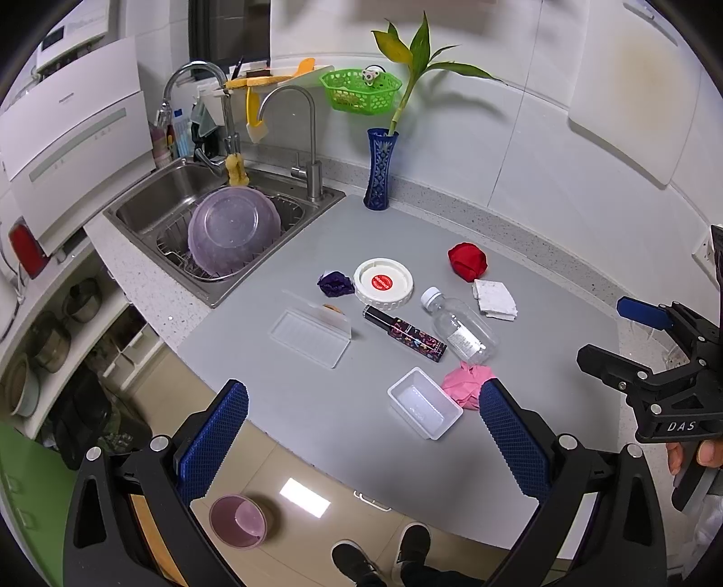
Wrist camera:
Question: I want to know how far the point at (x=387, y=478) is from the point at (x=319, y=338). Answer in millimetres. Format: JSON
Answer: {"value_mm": 206}

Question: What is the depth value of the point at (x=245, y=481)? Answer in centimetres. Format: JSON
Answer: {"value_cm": 88.1}

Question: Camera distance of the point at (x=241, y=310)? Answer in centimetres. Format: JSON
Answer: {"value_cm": 39.8}

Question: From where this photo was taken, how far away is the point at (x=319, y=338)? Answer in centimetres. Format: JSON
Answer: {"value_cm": 37.9}

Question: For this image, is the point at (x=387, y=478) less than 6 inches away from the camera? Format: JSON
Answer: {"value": false}

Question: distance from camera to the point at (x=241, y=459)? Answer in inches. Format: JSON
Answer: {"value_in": 36.9}

